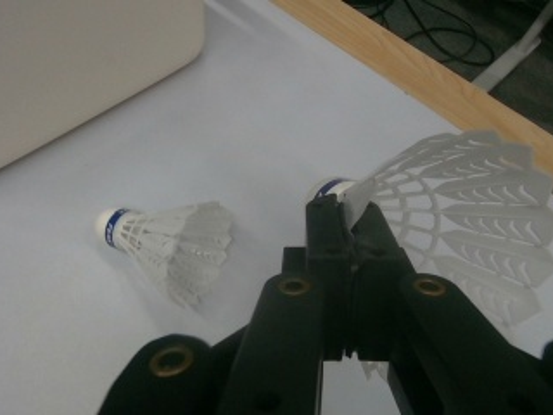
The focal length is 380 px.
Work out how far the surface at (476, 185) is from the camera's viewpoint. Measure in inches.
5.7 in
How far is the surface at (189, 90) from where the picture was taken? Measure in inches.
12.9 in
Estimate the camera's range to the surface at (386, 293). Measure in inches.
3.0 in
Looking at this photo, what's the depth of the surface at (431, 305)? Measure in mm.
65 mm
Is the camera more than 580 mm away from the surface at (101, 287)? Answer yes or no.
no
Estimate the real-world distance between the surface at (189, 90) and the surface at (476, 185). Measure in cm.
25.6 cm
